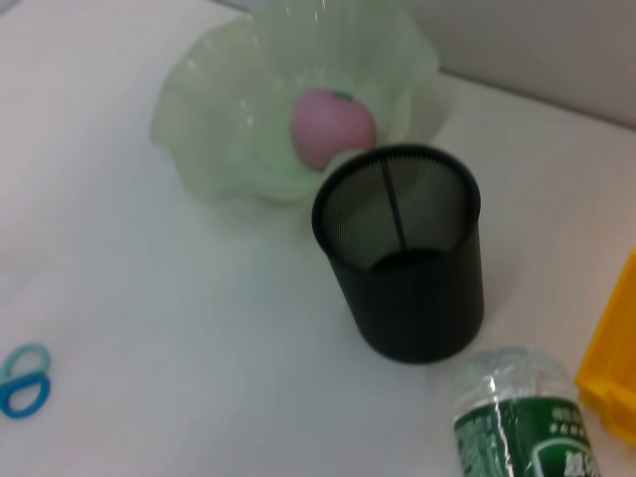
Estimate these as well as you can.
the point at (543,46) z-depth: 409 millimeters
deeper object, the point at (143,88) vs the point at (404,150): the point at (143,88)
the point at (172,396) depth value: 377 millimeters
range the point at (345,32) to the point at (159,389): 314 millimeters
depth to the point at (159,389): 382 millimeters
